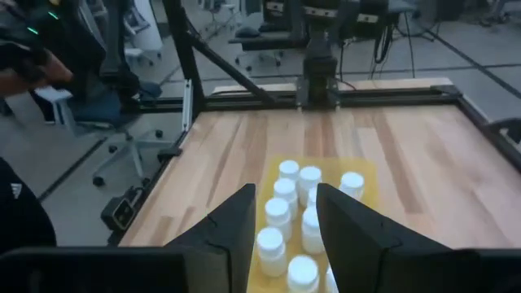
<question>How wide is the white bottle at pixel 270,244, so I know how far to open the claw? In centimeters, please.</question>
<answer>About 3.8 centimeters.</answer>
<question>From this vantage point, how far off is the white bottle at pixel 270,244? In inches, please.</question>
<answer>About 13.9 inches.</answer>
